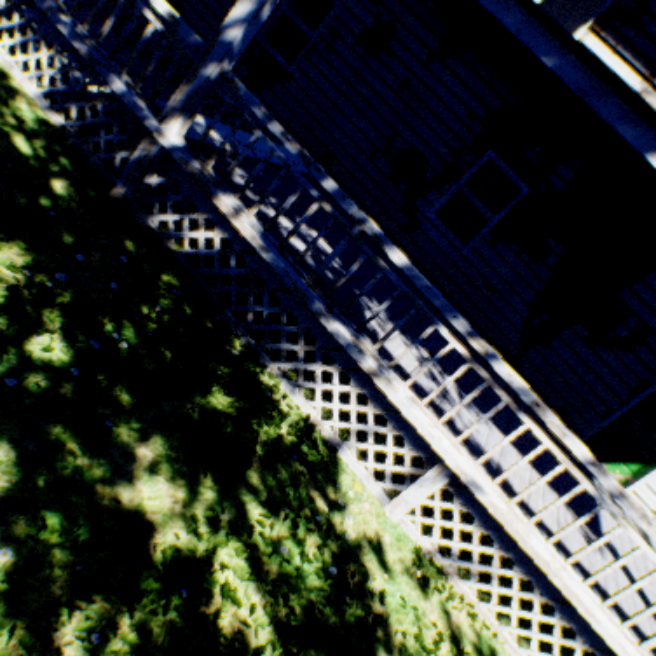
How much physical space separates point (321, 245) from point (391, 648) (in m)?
5.12

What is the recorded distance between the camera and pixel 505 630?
19.6ft

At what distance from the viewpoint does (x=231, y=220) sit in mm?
6280

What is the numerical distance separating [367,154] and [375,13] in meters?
2.52

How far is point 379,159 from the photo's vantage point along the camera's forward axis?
10.7m

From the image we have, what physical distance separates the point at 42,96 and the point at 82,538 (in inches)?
240

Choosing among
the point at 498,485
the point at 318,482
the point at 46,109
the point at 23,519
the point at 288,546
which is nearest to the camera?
the point at 23,519

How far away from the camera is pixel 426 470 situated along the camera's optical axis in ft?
19.8

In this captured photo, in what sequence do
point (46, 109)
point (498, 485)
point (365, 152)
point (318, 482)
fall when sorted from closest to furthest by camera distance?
point (318, 482)
point (498, 485)
point (46, 109)
point (365, 152)

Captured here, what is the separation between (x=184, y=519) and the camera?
4.23 metres

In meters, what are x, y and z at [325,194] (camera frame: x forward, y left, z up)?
(10.38, 0.03, 2.48)

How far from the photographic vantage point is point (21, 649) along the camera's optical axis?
292 centimetres

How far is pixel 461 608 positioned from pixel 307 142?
8.74m

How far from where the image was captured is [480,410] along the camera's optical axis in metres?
7.68

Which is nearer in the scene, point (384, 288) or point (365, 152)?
point (384, 288)

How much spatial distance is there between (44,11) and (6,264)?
12.9ft

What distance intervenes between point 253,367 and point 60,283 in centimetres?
219

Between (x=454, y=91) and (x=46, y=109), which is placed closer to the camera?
(x=46, y=109)

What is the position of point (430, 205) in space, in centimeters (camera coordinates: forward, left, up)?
(1046, -193, 232)

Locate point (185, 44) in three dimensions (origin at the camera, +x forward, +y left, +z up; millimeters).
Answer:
(12038, 3020, 6064)

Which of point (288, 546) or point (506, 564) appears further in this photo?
point (506, 564)

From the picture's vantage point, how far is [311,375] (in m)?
7.24

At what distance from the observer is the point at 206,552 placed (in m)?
4.15
